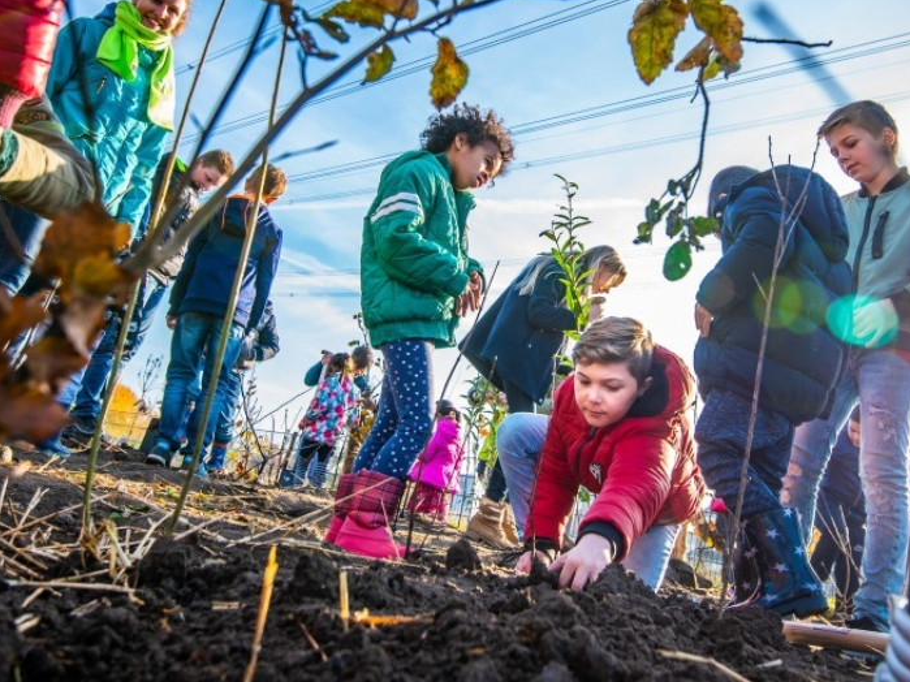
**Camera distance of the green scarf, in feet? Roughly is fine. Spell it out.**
Nine feet.

